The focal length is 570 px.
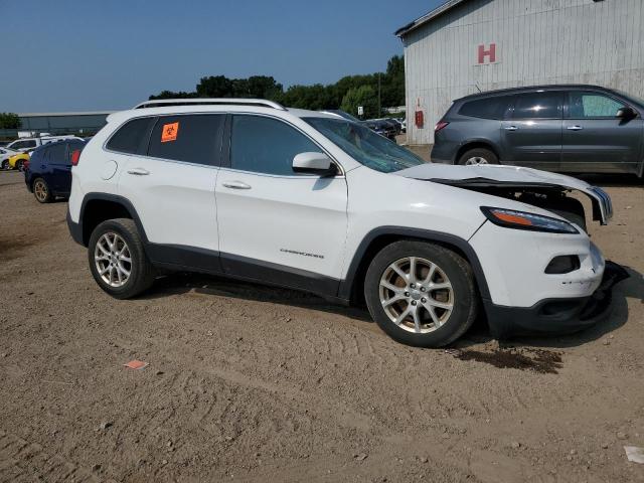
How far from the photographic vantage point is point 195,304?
513 centimetres

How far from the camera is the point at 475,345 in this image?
3941 millimetres

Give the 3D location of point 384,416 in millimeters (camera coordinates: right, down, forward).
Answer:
(344, 954, 3096)

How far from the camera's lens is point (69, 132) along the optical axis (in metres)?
55.7

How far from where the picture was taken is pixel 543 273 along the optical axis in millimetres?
3510

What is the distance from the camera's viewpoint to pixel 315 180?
4125 mm

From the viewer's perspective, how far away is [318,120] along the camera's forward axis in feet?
15.1

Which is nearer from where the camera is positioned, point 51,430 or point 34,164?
point 51,430

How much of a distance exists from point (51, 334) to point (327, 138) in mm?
2700

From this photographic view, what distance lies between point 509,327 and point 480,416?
767 millimetres

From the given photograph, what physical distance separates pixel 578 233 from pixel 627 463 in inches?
60.9

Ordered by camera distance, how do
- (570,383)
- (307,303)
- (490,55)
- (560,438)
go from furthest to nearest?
(490,55)
(307,303)
(570,383)
(560,438)

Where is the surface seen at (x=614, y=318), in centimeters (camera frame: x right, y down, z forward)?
(219, 58, 424)

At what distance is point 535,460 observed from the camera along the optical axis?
265cm

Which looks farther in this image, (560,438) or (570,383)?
(570,383)

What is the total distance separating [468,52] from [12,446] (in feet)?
66.6

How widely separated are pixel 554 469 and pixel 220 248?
2923 millimetres

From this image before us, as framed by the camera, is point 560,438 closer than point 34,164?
Yes

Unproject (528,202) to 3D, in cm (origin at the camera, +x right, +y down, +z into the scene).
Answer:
(154, -29, 423)

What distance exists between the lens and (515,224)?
140 inches

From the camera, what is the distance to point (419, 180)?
3.91 m

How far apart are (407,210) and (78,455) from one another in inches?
93.9

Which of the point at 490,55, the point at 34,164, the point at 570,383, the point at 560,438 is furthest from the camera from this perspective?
the point at 490,55
